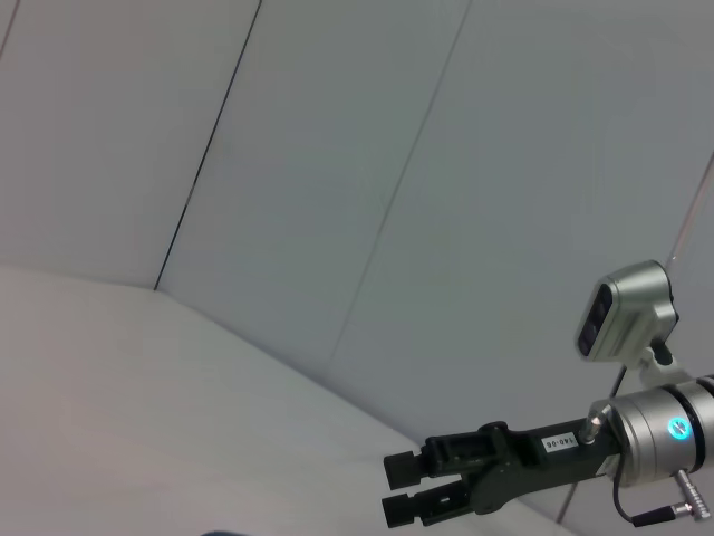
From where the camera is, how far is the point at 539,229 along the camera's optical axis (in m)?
0.90

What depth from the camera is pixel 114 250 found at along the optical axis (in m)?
1.14

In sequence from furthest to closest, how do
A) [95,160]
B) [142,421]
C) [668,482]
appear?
[95,160] > [668,482] > [142,421]

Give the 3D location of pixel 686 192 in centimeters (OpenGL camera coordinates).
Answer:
(39.9, 9.5, -81.3)

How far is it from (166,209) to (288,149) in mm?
246

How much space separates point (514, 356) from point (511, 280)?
10.0cm

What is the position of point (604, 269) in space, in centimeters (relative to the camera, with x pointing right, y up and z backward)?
(31.5, 0.4, -84.8)

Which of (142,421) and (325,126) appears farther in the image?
(325,126)

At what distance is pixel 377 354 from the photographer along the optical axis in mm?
995

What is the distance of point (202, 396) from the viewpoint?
763mm

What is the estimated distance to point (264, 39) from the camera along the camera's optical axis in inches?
47.04

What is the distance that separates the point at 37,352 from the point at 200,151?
0.59m

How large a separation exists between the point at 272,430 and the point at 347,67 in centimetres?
62.1

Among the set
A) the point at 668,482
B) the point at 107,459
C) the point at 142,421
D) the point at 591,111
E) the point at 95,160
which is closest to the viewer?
the point at 107,459

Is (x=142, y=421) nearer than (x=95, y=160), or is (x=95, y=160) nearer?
(x=142, y=421)

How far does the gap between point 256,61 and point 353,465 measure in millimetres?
757

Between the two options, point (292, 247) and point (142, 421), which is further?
point (292, 247)

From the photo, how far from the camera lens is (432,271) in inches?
38.14

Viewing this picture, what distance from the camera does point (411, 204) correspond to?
3.292ft

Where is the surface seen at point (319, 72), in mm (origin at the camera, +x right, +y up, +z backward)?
(-50, 332, -1127)

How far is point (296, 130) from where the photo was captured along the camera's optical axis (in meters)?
1.13

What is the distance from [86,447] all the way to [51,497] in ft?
0.30

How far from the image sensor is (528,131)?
0.93 m
